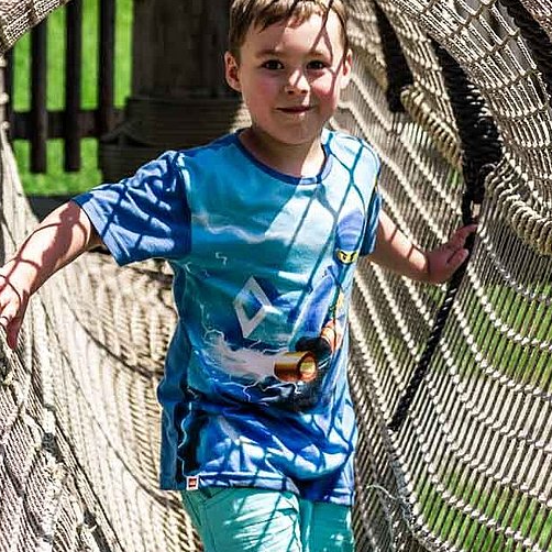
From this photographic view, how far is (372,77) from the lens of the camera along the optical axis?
3.74 m

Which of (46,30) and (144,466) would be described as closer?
(144,466)

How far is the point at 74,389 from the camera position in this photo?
301 cm

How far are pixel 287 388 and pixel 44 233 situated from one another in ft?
1.33

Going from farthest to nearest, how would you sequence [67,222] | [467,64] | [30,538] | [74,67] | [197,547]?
[74,67], [197,547], [467,64], [67,222], [30,538]

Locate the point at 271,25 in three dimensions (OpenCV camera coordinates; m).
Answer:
(-0.01, -0.34, 2.21)

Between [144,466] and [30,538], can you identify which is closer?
[30,538]

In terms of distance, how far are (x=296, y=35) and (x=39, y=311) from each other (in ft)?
3.62

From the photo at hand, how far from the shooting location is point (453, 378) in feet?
8.61

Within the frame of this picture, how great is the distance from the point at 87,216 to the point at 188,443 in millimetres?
345

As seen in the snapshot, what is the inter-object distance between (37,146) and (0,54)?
345cm

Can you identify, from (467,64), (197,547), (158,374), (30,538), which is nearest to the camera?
(30,538)

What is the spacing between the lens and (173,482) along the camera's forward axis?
7.64 feet

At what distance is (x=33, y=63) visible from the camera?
18.1ft

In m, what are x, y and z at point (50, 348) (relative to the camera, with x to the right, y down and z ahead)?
(-0.40, 0.13, 2.96)

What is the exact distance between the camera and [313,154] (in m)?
2.35

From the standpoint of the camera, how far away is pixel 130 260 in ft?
7.22

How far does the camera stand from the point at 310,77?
223cm

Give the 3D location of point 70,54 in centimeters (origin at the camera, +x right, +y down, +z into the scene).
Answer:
(-67, -72, 541)

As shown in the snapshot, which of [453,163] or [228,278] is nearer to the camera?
[228,278]

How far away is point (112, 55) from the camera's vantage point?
5696mm

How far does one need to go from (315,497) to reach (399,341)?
2.89ft

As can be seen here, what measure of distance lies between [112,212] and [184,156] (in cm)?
14
